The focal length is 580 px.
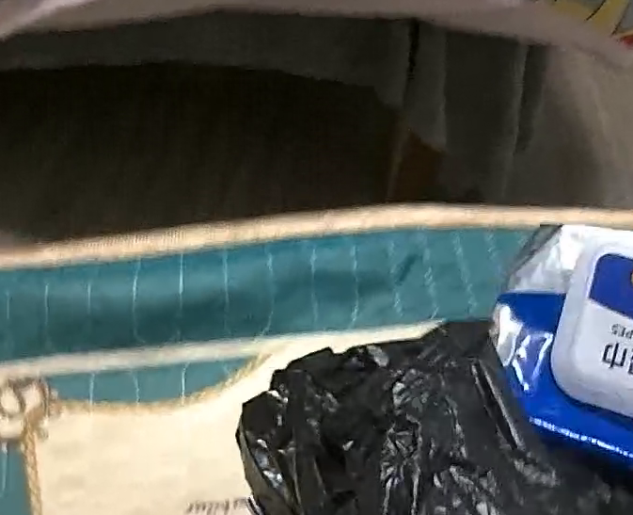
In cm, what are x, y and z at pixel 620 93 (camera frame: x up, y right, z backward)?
(31.2, 50.9, -88.3)

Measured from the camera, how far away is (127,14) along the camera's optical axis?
0.409 metres

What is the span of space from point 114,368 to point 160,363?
2.0 cm

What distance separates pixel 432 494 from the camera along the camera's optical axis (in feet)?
0.471

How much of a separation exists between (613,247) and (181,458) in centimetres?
17.8

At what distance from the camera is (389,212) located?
28.9 cm

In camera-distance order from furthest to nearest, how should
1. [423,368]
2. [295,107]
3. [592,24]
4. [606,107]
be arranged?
[606,107]
[295,107]
[592,24]
[423,368]

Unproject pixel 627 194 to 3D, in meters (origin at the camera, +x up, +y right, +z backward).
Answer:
(0.106, 0.416, -0.709)

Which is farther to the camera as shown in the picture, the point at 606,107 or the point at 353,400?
the point at 606,107

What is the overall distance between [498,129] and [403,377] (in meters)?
0.390

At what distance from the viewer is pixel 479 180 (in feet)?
1.865

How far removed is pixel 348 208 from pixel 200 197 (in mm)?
154

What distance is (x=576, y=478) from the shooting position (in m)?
0.154

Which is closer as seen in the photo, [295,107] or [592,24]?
[592,24]

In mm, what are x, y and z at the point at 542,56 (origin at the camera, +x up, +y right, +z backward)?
(196, 200, -487)

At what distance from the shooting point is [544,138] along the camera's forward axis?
74.9cm

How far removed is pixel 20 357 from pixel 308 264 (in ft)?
0.436

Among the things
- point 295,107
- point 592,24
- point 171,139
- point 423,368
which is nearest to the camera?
point 423,368

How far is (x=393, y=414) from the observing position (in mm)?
161

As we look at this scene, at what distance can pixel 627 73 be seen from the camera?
0.943 metres

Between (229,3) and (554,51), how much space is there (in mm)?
737

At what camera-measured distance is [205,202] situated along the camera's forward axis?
597 millimetres

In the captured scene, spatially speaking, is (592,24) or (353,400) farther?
(592,24)
